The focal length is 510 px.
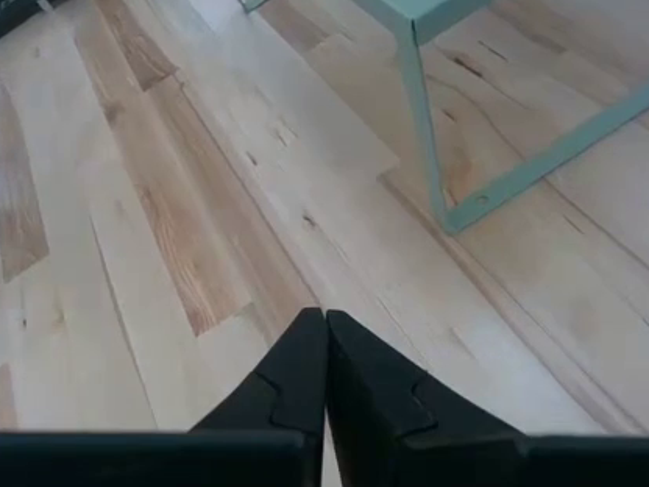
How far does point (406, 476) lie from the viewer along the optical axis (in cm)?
5.7

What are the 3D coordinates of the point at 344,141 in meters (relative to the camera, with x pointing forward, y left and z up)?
(0.360, -0.013, 0.072)

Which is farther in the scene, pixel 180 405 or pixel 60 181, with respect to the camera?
pixel 60 181

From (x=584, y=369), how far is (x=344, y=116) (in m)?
0.223

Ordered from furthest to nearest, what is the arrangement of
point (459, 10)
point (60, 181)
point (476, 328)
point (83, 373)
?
point (60, 181) → point (83, 373) → point (476, 328) → point (459, 10)

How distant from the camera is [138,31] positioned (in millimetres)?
515

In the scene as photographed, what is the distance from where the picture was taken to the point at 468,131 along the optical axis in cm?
33.5

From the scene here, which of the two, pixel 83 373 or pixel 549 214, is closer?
pixel 549 214

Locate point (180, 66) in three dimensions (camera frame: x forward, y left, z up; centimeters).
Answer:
(46.3, 13.6, 16.6)

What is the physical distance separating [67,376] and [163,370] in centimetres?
7.4

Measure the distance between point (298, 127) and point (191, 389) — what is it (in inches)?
7.95

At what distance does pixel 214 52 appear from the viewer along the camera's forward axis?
0.457 m

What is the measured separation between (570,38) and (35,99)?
49.9 centimetres

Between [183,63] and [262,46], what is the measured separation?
0.268 ft

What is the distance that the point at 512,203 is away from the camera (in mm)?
301

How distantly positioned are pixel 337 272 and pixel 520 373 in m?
0.112

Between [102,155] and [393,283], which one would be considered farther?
[102,155]

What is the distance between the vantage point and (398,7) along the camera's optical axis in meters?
0.182

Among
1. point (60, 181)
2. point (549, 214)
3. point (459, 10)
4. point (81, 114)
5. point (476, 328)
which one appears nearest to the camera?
point (459, 10)

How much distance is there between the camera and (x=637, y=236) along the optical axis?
0.273 metres

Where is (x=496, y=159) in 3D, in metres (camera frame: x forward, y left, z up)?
(0.318, -0.104, 0.051)

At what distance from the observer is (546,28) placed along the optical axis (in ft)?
1.181

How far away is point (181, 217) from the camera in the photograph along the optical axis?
367mm
